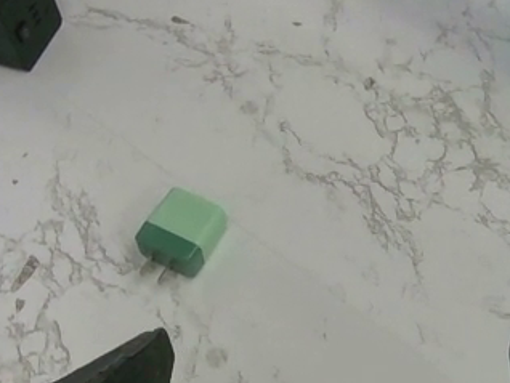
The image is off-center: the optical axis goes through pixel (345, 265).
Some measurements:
> From the gripper camera's point of view, where exactly is the small green adapter? Please answer with x, y, z in cm using the axes x forward, y left, z up.
38.6, 10.3, 1.6
